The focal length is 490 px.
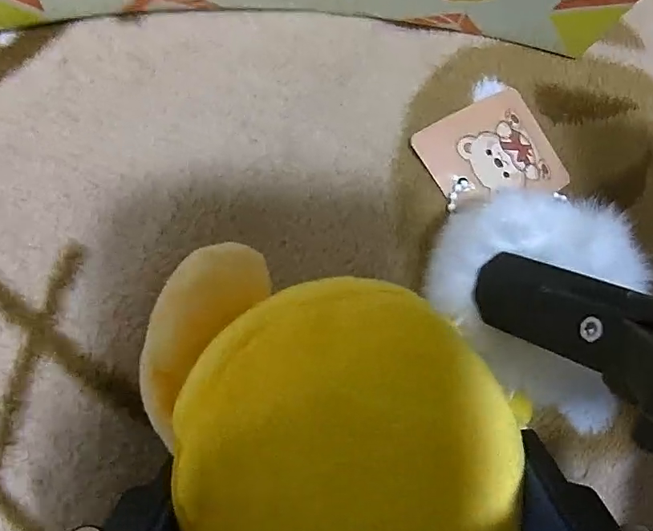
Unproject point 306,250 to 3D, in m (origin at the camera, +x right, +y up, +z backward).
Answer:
(-0.006, 0.004, -0.138)

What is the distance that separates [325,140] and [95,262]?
3.01 inches

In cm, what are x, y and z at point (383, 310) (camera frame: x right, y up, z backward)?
(1.1, -0.9, -9.3)

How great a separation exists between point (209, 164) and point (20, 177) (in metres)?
0.062

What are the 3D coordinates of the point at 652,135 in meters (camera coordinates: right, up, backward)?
(0.137, 0.059, -0.172)

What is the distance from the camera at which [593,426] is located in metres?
0.136

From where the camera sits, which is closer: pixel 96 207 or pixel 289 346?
pixel 289 346

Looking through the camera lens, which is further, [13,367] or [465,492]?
[13,367]

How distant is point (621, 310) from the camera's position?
0.083 meters

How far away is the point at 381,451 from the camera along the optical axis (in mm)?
83

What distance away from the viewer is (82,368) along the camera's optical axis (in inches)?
4.70

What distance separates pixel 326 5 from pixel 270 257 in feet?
0.304

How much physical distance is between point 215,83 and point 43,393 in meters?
0.106

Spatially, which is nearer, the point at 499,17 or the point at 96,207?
the point at 96,207

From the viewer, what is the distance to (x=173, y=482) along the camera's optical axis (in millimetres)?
84

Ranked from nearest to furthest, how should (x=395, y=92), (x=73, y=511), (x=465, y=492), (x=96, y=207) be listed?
(x=465, y=492), (x=73, y=511), (x=96, y=207), (x=395, y=92)

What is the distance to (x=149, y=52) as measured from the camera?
15.0 cm

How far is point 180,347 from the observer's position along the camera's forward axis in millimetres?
96

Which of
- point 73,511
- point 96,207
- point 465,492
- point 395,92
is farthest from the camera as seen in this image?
point 395,92

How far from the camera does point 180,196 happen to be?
137 millimetres

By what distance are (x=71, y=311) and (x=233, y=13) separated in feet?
0.371

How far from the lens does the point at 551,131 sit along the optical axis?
163 millimetres
